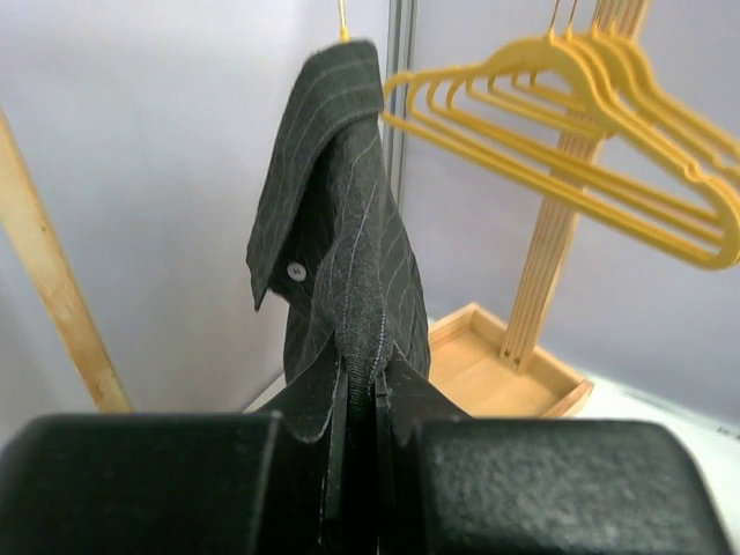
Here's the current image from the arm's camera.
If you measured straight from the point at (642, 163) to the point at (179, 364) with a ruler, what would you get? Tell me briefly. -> Roughly 25.6 inches in a straight line.
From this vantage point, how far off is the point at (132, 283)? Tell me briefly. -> 17.0 inches from the camera.
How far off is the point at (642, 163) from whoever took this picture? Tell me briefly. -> Maybe 23.9 inches.
